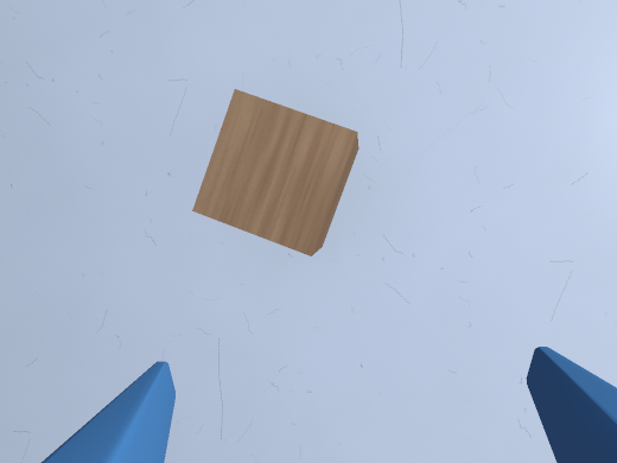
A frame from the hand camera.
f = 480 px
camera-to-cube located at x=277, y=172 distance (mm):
169
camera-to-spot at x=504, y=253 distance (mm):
206
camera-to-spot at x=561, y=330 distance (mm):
205
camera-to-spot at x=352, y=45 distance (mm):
209
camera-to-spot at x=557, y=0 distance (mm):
199
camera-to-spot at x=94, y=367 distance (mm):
229
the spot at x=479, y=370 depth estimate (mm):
209
